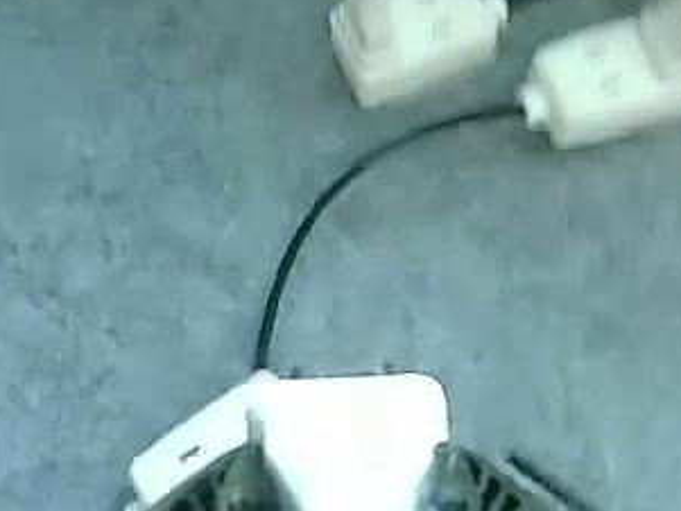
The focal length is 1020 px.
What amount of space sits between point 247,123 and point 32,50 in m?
0.079

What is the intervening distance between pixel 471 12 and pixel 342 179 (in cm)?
6.8

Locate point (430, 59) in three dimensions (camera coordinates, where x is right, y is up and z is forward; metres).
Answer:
(0.029, 0.062, 0.321)

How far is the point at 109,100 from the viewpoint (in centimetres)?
34.7

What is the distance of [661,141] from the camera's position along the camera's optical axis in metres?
0.328

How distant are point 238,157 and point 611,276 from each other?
12.6 cm

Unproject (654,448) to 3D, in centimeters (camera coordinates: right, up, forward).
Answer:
(9.2, -5.7, 29.3)

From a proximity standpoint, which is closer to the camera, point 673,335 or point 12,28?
point 673,335

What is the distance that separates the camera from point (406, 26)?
32.2cm

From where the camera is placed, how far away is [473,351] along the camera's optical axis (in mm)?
308

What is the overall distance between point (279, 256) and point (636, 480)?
0.128m

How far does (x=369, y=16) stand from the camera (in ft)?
1.043

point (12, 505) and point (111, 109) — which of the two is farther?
point (111, 109)

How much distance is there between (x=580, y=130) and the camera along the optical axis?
12.29 inches

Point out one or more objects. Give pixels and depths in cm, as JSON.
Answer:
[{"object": "white outlet socket", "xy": [421, 35], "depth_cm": 32.2}, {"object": "white two-prong plug", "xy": [345, 442], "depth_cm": 12.3}]

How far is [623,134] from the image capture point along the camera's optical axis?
0.327 metres

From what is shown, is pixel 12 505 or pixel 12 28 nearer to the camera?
pixel 12 505

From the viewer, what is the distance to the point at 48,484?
306 mm
